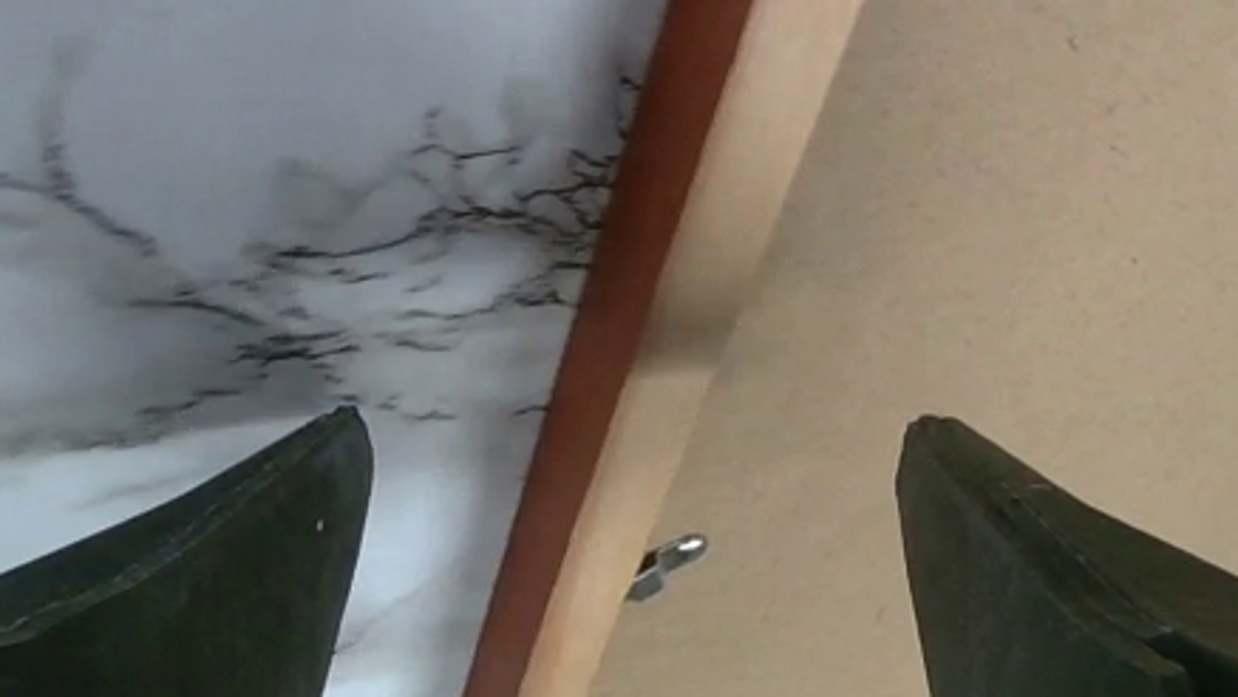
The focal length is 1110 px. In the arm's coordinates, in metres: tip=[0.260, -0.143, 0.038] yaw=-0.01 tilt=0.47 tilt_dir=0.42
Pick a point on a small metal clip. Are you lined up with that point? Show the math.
Small metal clip: pixel (675, 553)
Where the gripper would land: (614, 401)
Error right in the picture ~ 0.013 m
Error up in the picture ~ -0.051 m
Picture right, in the arm's axes = (cos(yaw), sin(yaw)) = (cos(-0.01), sin(-0.01)) = (1.000, -0.010)
Picture up, in the arm's axes = (-sin(yaw), cos(yaw)) = (0.010, 1.000)
Move = error right * picture right + error up * picture up = 0.013 * (1.000, -0.010) + (-0.051) * (0.010, 1.000) = (0.012, -0.051) m
Target = tip + move = (0.260, -0.143) + (0.012, -0.051) = (0.272, -0.194) m
Length of the move = sqrt(0.012**2 + (-0.051)**2) = 0.052 m
Lined up (within 0.02 m)? 0.052 >= 0.02, so no
